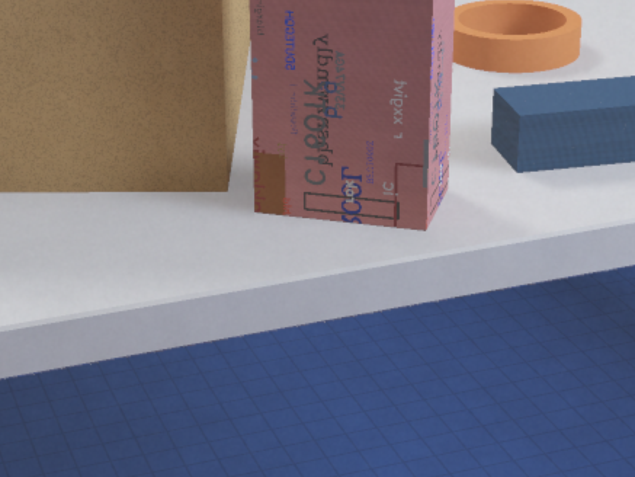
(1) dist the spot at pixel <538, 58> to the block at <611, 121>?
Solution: 17.0cm
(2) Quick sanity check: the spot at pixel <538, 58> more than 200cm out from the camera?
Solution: No
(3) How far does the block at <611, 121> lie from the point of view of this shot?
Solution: 92.6cm
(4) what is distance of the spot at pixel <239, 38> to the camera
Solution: 102.0cm
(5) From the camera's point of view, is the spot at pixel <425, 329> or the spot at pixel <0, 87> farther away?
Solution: The spot at pixel <425, 329>
